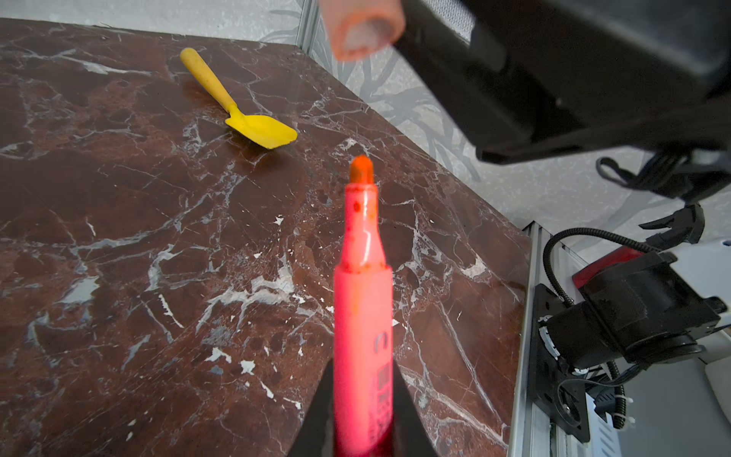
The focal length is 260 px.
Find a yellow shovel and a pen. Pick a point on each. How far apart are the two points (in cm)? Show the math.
Yellow shovel: pixel (257, 127), depth: about 36.5 cm
Pen: pixel (362, 301), depth: about 5.9 cm
Offset across the image: about 21.3 cm
Depth offset = 36.5 - 5.9 = 30.6 cm
Total distance = sqrt(offset across the image^2 + depth offset^2) = sqrt(21.3^2 + 30.6^2) = 37.3 cm
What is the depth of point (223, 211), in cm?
26.6
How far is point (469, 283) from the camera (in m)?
0.36
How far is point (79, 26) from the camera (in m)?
0.35
